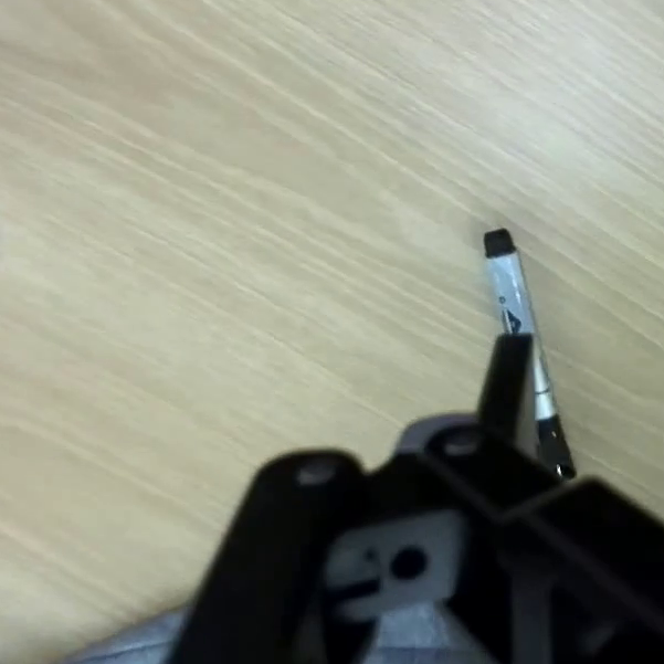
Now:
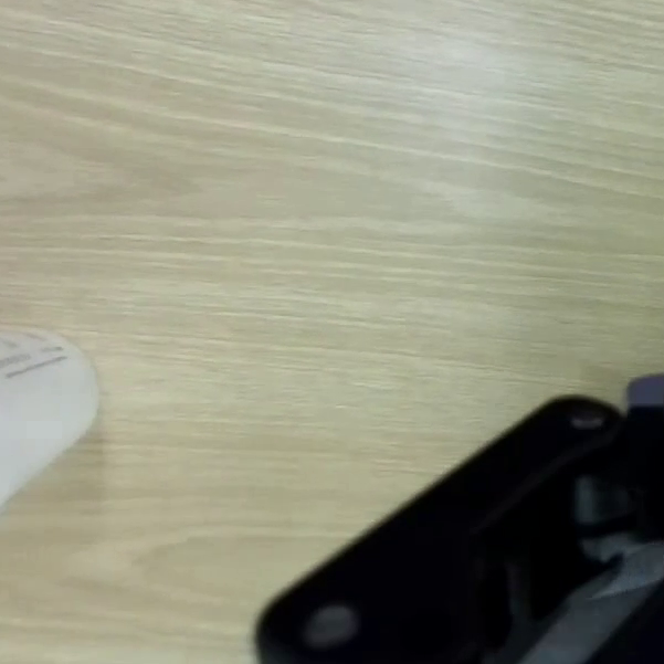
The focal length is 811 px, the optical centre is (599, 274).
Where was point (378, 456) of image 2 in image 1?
[222, 432]
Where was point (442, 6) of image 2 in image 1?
[472, 30]
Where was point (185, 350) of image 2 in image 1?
[86, 248]
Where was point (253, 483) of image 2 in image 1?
[94, 402]
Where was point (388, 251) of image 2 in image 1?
[317, 241]
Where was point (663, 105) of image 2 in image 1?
[647, 219]
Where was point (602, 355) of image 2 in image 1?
hidden
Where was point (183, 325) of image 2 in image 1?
[95, 224]
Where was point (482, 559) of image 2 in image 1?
on the gripper
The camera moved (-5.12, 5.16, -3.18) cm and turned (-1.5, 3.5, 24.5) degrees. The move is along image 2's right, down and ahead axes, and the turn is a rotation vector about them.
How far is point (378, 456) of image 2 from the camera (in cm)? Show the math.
Same point in image 1: (222, 432)
Lens distortion: small
Corrected for the turn = (222, 432) rotated by (1.5, -3.5, -24.5) degrees = (263, 570)
Disparity in x = 263 - 378 = -115 px
Pixels from centre = 263 - 599 = -336 px
Depth = (focal length * move right - pixels from centre * move ahead) / disparity = (811 * (-5.12) - (-336) * (-3.18)) / (-115) = (-4152.32 - 1068.48) / (-115) = -5220.8 / (-115) = 45.4 cm
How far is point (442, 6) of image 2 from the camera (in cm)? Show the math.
Same point in image 1: (472, 30)
Lens distortion: small
Corrected for the turn = (472, 30) rotated by (1.5, -3.5, -24.5) degrees = (324, 91)
Disparity in x = 324 - 442 = -118 px
Pixels from centre = 324 - 599 = -275 px
Depth = (focal length * move right - pixels from centre * move ahead) / disparity = (811 * (-5.12) - (-275) * (-3.18)) / (-118) = (-4152.32 - 874.5) / (-118) = -5026.82 / (-118) = 42.6 cm
